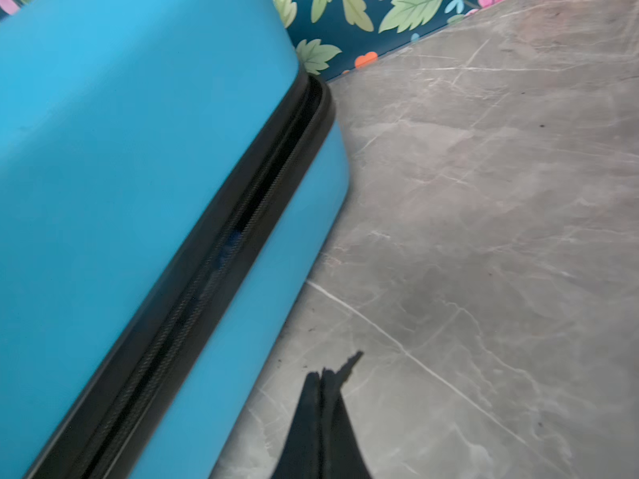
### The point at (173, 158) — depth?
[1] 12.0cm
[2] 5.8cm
[1] 12.0cm

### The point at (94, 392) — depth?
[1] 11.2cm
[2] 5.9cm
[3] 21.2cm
[1] 11.2cm

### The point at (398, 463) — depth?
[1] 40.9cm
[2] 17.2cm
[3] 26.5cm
[2] 17.2cm

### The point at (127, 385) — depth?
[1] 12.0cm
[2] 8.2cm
[1] 12.0cm

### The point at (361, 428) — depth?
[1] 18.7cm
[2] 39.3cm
[1] 18.7cm

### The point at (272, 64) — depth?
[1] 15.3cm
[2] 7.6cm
[1] 15.3cm

